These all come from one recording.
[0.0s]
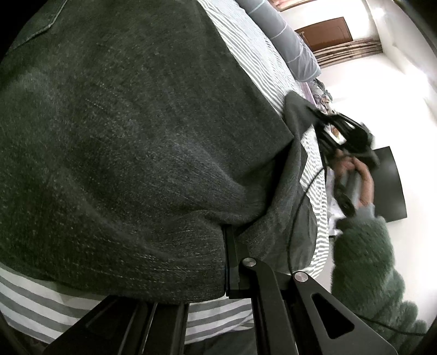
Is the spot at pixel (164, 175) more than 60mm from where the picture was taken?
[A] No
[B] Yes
[B]
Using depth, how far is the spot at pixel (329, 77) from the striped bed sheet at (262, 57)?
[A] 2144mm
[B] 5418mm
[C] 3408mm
[C]
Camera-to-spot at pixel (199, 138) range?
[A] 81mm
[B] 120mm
[B]
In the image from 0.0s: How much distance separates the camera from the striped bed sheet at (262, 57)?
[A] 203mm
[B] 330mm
[B]
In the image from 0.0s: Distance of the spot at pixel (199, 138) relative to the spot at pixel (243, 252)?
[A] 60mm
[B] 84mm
[B]
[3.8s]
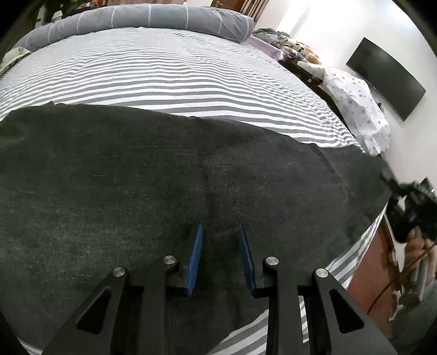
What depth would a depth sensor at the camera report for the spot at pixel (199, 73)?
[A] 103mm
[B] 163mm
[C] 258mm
[C]
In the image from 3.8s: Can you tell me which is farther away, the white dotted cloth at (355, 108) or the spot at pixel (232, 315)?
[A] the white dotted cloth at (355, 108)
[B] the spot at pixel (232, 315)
[A]
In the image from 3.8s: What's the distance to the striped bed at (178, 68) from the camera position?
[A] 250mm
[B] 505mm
[A]
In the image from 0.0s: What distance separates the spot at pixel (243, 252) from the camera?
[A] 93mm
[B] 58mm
[A]
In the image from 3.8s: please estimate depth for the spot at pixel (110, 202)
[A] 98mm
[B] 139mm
[A]
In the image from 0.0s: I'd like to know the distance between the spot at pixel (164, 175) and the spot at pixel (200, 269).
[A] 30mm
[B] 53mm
[B]
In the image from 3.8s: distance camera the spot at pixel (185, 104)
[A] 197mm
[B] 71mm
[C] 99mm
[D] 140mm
[A]
